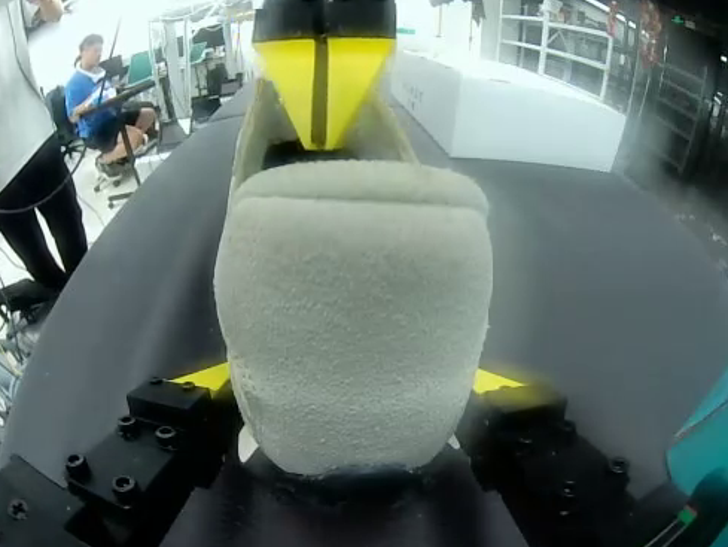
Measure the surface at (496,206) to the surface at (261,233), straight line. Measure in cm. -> My estimate is 24.9 cm.
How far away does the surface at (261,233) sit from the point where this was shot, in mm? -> Somewhere near 61 mm.
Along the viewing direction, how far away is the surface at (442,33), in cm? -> The depth is 344.0 cm.
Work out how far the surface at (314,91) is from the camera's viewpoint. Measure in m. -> About 0.082 m.
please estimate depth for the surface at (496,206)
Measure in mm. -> It's roughly 261 mm from the lens.
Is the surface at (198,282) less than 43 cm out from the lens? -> Yes
